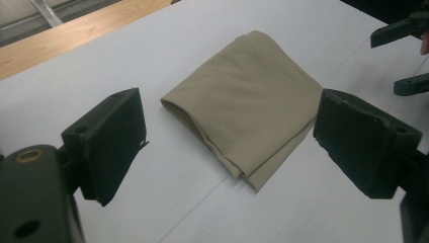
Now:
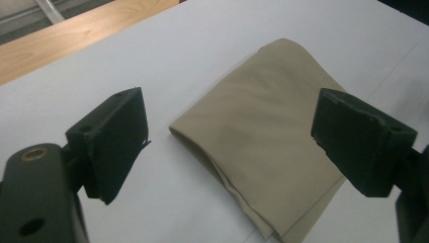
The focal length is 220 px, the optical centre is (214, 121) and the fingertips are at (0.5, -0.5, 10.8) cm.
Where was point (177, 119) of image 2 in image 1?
[168, 93]
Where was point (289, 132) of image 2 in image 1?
[258, 102]
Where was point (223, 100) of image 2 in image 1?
[205, 78]
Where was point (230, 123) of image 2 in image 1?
[211, 95]
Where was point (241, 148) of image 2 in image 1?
[218, 113]
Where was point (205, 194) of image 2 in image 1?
[189, 150]
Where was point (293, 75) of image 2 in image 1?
[262, 59]
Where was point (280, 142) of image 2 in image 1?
[251, 109]
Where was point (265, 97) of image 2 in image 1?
[239, 76]
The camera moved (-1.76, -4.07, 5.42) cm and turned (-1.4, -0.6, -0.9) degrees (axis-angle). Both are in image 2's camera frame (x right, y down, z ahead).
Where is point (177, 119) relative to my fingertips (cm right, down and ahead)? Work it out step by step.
Match in image 1: (168, 93)
Lens distortion: small
Corrected for the turn = (168, 93) rotated by (1.4, 0.6, 0.9) degrees = (171, 87)
Disparity in y = 87 - 119 = -32 px
Pixels from centre = 87 - 121 = -34 px
Depth = (focal length * move down - pixels from centre * move ahead) / disparity = (220 * (-4.07) - (-34) * 5.42) / (-32) = (-895.4 - (-184.28)) / (-32) = -711.12 / (-32) = 22.2 cm
Right of the camera = (x - centre x) * depth / focal length = (177 - 214) * 22.2 / 220 = -3.7 cm
Down from the camera = (y - centre y) * depth / focal length = (119 - 121) * 22.2 / 220 = -0.2 cm
Offset = (right, down, depth) - fingertips = (-3.7, -0.2, 22.2) - (0.5, -0.5, 10.8) = (-4.2, 0.3, 11.4) cm
Would the fingertips close on that exact spot? no
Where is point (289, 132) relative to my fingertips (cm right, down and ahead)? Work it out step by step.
Match in image 1: (258, 102)
Lens distortion: small
Corrected for the turn = (258, 102) rotated by (1.4, 0.6, 0.9) degrees = (261, 97)
Disparity in y = 97 - 132 = -35 px
Pixels from centre = 97 - 121 = -24 px
Depth = (focal length * move down - pixels from centre * move ahead) / disparity = (220 * (-4.07) - (-24) * 5.42) / (-35) = (-895.4 - (-130.08)) / (-35) = -765.32 / (-35) = 21.9 cm
Right of the camera = (x - centre x) * depth / focal length = (289 - 214) * 21.9 / 220 = 7.5 cm
Down from the camera = (y - centre y) * depth / focal length = (132 - 121) * 21.9 / 220 = 1.1 cm
Offset = (right, down, depth) - fingertips = (7.5, 1.1, 21.9) - (0.5, -0.5, 10.8) = (7.0, 1.6, 11.1) cm
Would the fingertips close on that exact spot? no
